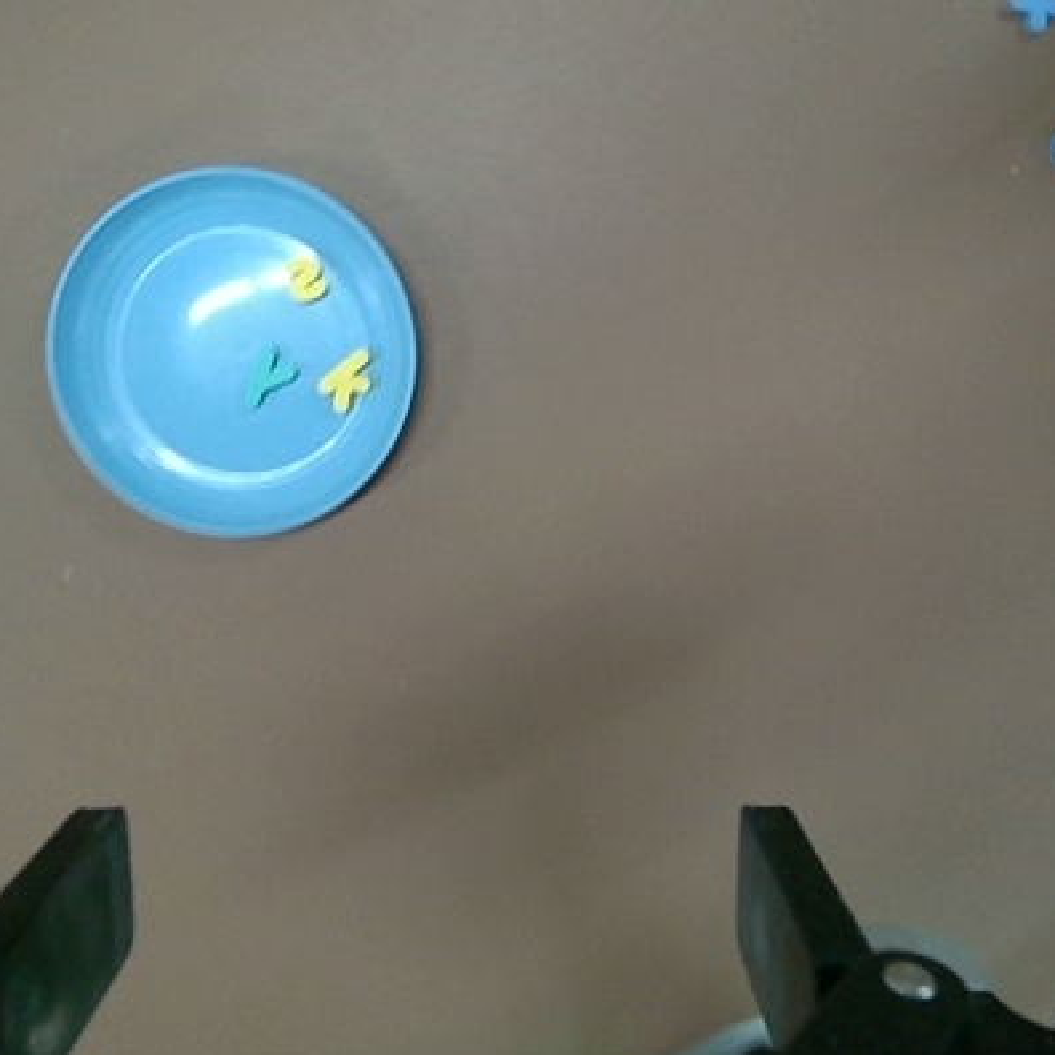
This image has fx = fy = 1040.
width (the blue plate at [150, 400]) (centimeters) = 20.1
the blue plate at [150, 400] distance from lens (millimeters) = 571
